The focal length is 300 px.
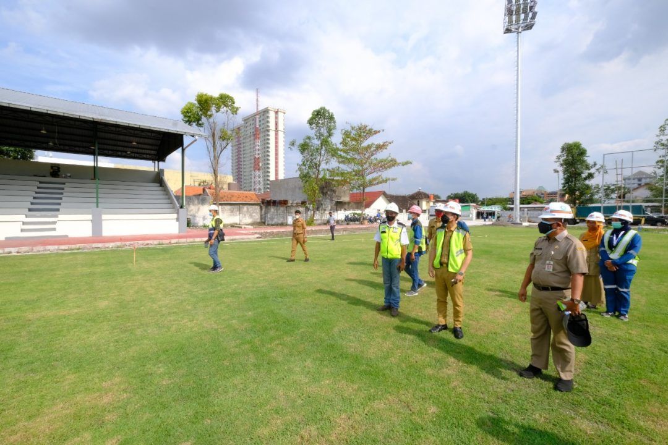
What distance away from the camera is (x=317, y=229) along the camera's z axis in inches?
899

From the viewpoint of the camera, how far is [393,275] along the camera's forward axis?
4969mm

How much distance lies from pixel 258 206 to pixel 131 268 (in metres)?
17.7

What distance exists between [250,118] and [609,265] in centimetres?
8089

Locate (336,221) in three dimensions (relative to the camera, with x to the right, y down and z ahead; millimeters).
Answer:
(289, -96, 31656)

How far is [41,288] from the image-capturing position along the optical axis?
20.5 ft

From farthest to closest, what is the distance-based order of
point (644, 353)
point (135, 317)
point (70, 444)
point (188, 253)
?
point (188, 253), point (135, 317), point (644, 353), point (70, 444)

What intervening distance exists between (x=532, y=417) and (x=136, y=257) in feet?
37.6

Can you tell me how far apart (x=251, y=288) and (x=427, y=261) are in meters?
5.93

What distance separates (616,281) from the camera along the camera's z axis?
494cm

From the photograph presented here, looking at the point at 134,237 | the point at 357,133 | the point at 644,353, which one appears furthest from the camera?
the point at 357,133

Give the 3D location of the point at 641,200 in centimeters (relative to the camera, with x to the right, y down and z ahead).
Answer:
(2747, -196, 2725)

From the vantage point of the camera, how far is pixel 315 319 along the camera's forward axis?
15.4 feet

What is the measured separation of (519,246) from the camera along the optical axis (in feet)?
46.2

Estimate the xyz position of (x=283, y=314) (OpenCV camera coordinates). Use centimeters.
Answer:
(-82, 149, 493)

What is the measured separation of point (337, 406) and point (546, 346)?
7.42 feet

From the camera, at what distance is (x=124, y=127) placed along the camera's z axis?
16.6 meters

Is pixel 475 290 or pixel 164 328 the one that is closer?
pixel 164 328

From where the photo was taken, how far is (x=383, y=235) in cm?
498

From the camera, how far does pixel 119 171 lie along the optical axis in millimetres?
21922

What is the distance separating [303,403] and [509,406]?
1.83 metres

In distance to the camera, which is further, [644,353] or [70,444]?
[644,353]

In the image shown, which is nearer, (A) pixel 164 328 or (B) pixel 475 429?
(B) pixel 475 429
